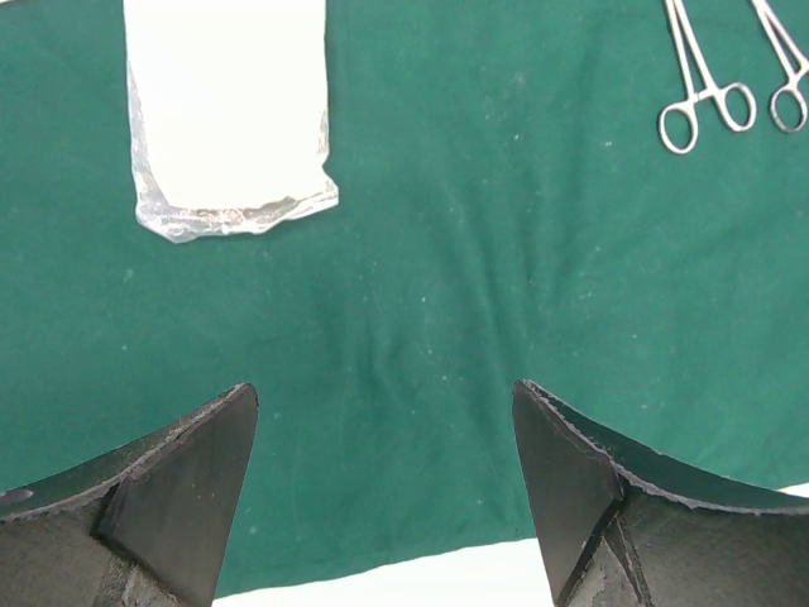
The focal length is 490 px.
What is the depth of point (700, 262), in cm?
28.8
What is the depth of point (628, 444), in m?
0.094
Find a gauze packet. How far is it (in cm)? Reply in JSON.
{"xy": [229, 114], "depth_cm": 22.1}
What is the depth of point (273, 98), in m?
0.226
